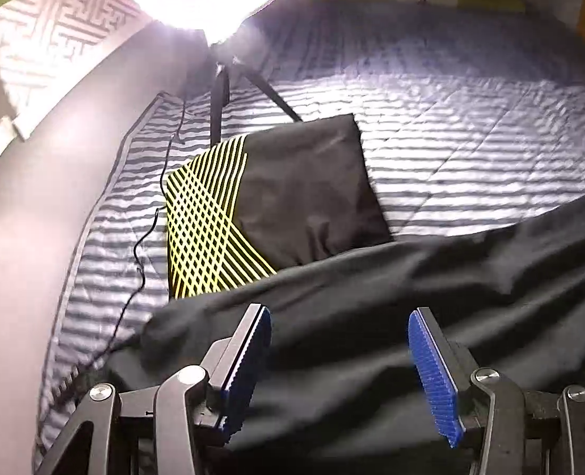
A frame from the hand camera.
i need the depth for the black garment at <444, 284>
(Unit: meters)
About 0.297 m from the camera.
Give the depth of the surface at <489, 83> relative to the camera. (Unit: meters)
That's 0.529 m.
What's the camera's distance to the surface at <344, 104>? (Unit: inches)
Roughly 21.6 in.
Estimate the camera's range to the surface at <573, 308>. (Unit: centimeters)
24.9 cm.
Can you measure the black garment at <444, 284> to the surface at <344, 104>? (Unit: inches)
About 15.3 in.
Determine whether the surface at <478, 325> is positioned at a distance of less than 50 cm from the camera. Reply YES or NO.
YES.
